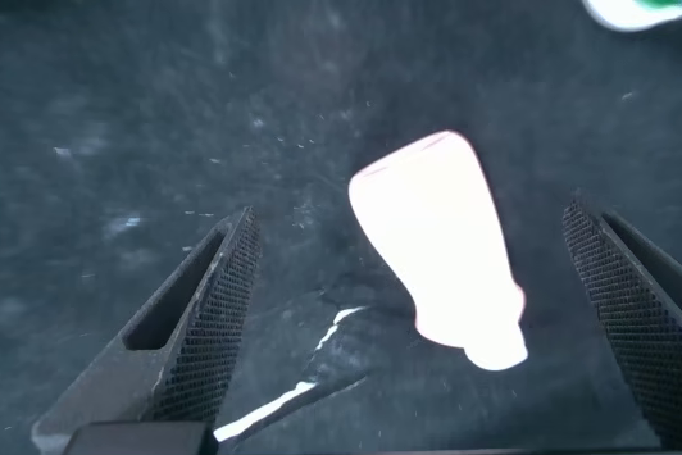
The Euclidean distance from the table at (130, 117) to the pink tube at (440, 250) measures 14 cm.
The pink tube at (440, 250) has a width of 5 cm.
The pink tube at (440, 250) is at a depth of 17 cm.
